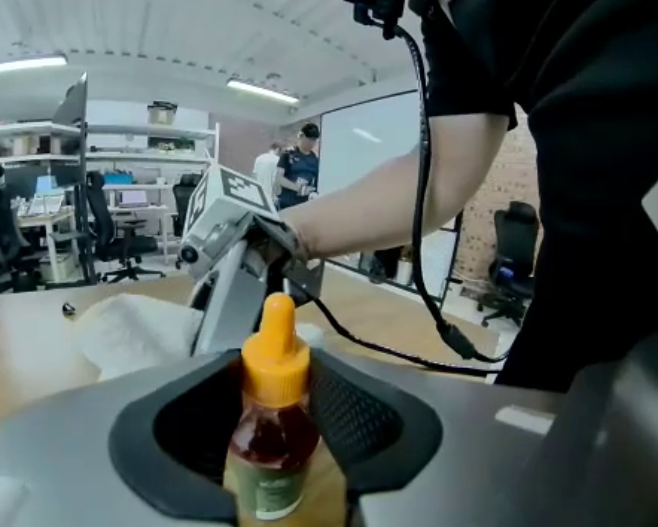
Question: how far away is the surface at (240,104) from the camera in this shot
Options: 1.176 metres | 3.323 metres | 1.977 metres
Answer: 3.323 metres

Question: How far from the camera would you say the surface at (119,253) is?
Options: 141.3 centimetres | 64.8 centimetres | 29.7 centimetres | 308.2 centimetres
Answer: 141.3 centimetres

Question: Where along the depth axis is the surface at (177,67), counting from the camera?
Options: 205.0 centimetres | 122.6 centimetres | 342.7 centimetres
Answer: 205.0 centimetres

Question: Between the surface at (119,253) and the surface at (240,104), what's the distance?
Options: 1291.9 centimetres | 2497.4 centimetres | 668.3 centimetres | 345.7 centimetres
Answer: 345.7 centimetres

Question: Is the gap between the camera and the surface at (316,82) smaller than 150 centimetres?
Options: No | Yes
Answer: No

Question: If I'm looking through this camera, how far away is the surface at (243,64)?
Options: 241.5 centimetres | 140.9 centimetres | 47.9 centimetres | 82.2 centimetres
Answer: 241.5 centimetres

